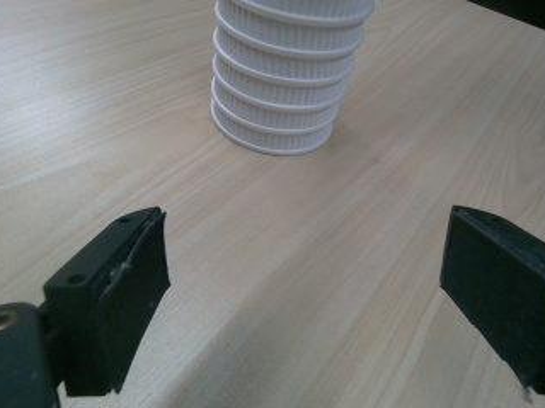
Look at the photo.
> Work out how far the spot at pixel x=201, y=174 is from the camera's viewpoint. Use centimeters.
19.4 centimetres
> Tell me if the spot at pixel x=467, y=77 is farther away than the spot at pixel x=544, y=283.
yep
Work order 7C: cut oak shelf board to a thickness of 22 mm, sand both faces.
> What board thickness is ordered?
22 mm
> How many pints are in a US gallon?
8 pints
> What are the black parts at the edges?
gripper jaws
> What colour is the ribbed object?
white
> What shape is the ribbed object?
roughly cylindrical
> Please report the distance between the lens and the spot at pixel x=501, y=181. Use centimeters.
23.5 centimetres
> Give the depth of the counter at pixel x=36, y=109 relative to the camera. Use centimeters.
20.5 centimetres
